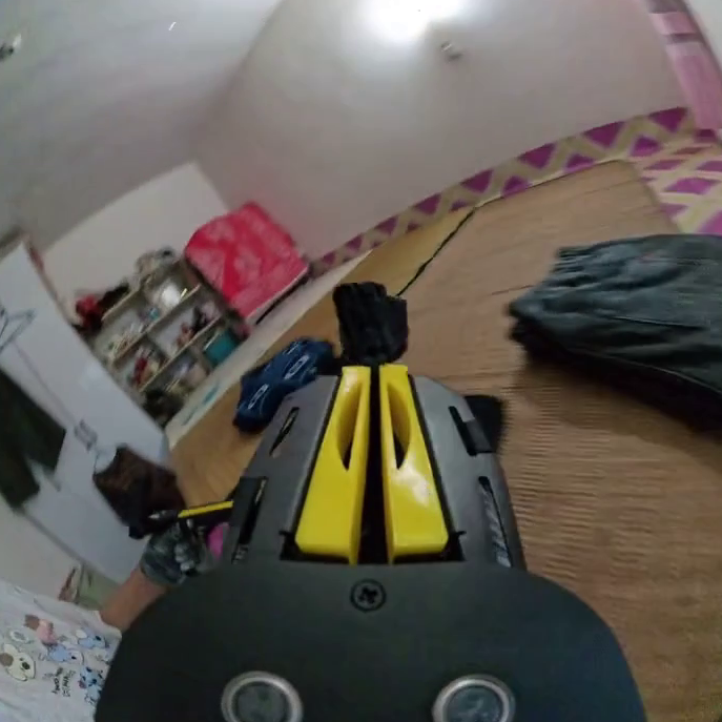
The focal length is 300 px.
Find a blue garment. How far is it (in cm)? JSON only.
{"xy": [306, 359], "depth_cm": 78.3}
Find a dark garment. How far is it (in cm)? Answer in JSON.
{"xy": [632, 307], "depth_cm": 27.3}
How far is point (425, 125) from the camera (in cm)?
142.6
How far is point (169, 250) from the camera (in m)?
2.261
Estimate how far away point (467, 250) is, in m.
0.998
